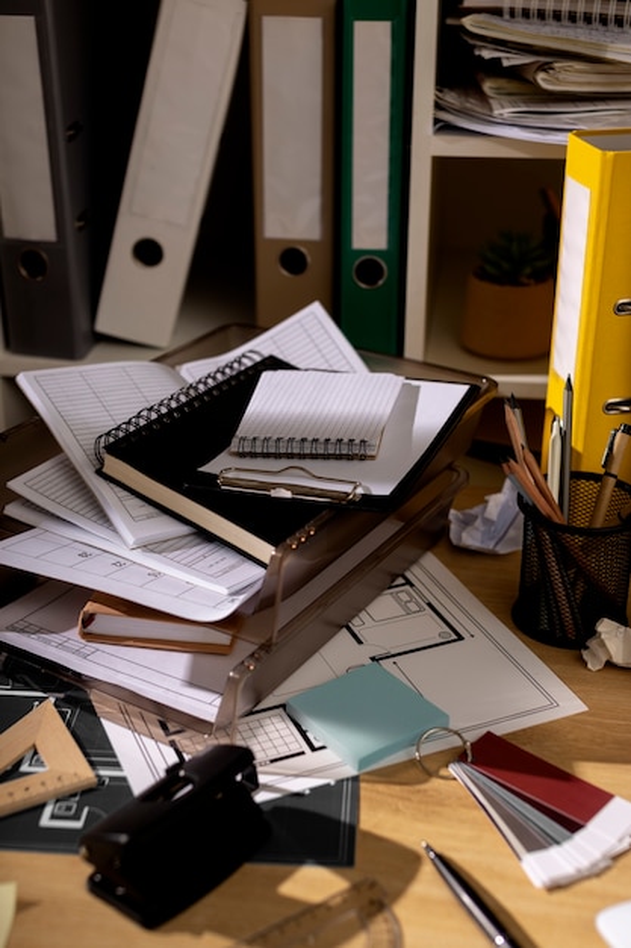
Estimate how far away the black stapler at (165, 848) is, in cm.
68.8
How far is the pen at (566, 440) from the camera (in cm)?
91.9
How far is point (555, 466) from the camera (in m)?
0.931
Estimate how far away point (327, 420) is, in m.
0.975
